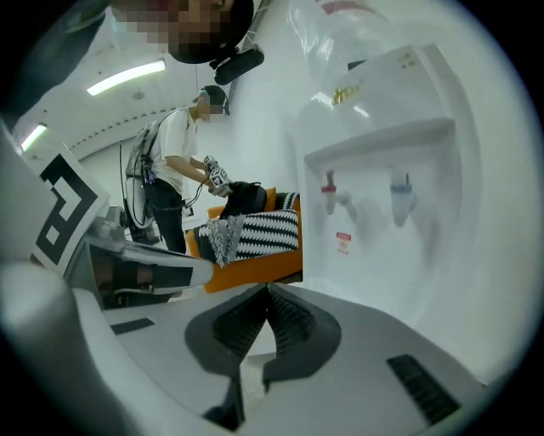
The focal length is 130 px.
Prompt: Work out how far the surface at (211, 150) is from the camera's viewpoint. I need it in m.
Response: 2.441

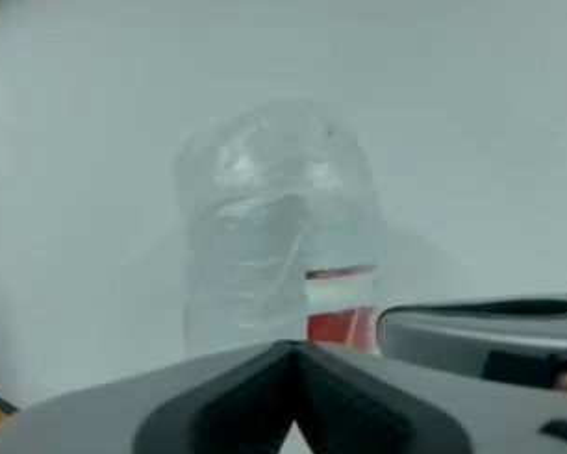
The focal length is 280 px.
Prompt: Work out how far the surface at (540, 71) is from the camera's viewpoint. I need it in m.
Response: 0.517

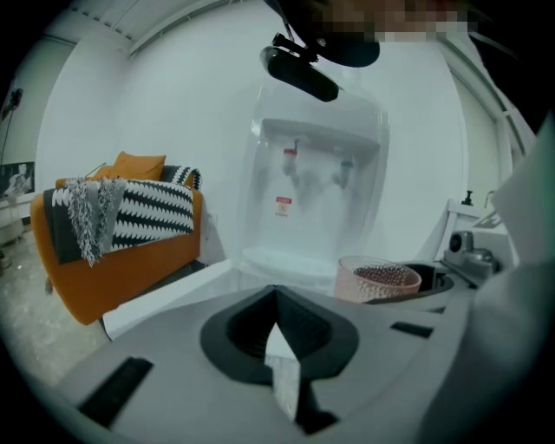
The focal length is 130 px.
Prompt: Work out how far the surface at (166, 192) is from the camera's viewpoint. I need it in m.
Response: 0.397

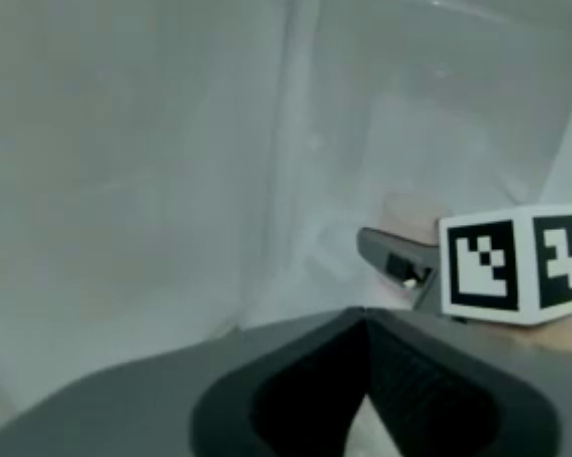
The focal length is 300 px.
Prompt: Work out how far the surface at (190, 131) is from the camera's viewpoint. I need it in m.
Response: 0.207

